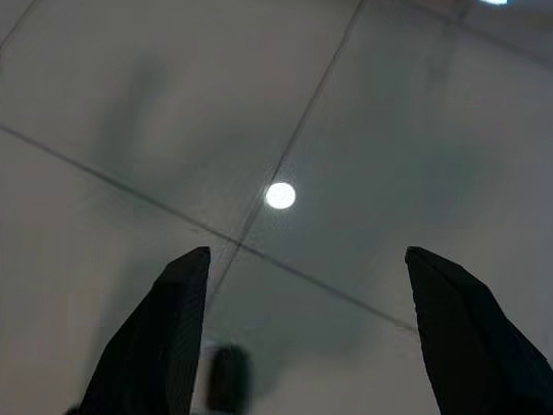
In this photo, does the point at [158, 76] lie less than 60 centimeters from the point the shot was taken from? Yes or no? no
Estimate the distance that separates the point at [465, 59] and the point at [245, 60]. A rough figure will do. 44 centimeters
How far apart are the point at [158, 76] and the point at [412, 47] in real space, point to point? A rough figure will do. 50 centimeters
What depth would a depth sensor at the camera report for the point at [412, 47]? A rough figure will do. 83 centimeters
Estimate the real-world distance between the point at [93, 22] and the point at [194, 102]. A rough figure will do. 28 centimeters
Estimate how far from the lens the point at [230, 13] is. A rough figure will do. 83 centimeters
